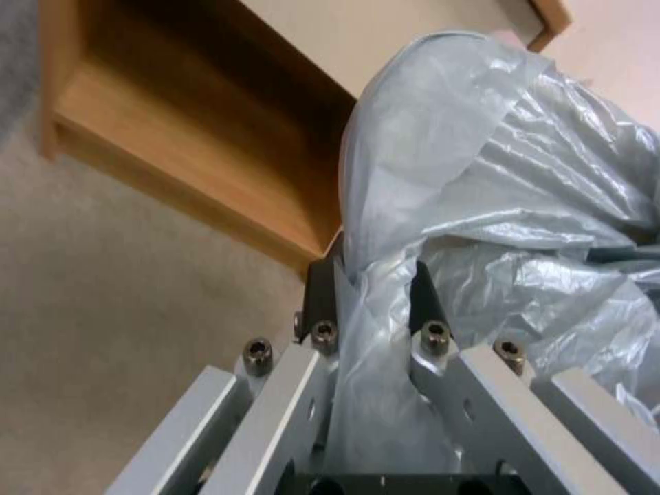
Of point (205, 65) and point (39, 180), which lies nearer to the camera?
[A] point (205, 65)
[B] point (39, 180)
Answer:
B
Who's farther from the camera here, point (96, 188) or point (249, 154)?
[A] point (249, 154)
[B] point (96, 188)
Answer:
A
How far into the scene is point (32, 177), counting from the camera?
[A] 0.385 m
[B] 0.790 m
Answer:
A
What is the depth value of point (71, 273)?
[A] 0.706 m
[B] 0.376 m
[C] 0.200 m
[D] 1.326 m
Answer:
B
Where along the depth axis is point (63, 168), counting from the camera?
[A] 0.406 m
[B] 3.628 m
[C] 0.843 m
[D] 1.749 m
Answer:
A
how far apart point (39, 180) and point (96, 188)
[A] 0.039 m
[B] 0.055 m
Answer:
B
